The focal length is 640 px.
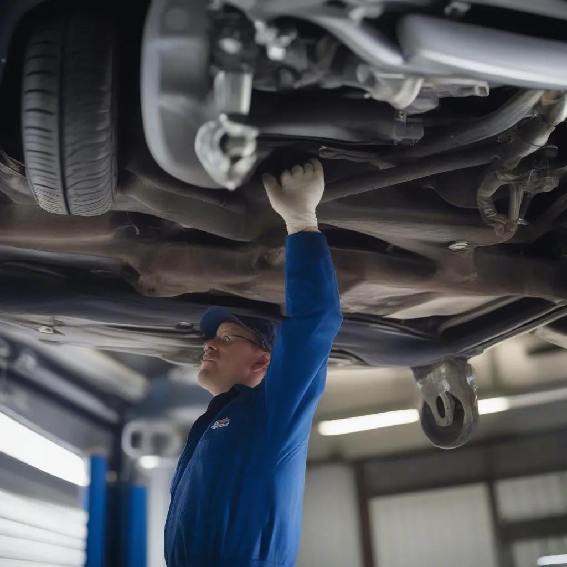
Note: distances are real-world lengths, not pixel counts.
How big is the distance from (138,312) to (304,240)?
1.94 feet

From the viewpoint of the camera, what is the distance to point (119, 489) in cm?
340

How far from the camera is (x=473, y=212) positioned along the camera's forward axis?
1413mm

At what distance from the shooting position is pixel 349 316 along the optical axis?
5.94 feet

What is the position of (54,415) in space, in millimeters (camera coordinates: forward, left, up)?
(3035, 1080, -620)

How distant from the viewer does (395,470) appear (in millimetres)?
5055

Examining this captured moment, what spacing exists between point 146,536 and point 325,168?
2753 mm

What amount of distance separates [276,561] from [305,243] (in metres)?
0.66

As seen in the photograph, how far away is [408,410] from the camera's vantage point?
4.66 metres

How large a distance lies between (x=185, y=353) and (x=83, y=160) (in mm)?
949

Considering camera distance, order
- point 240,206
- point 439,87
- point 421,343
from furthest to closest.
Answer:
point 421,343 → point 240,206 → point 439,87

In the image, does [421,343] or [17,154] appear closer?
[17,154]

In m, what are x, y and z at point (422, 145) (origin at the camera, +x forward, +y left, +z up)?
(1.17, -0.25, 0.25)

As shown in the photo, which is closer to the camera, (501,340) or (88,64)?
(88,64)

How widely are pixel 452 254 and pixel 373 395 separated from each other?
320 cm

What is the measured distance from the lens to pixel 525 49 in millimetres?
860

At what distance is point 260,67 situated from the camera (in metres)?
0.86

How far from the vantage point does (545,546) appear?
15.1ft

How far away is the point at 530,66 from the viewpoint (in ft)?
2.81

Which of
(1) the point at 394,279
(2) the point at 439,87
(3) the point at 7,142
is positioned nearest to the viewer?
(2) the point at 439,87

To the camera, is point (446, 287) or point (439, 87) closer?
point (439, 87)

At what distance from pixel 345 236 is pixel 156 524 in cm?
249

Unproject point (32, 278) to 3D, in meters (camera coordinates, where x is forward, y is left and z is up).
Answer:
(1.54, 0.60, 0.01)
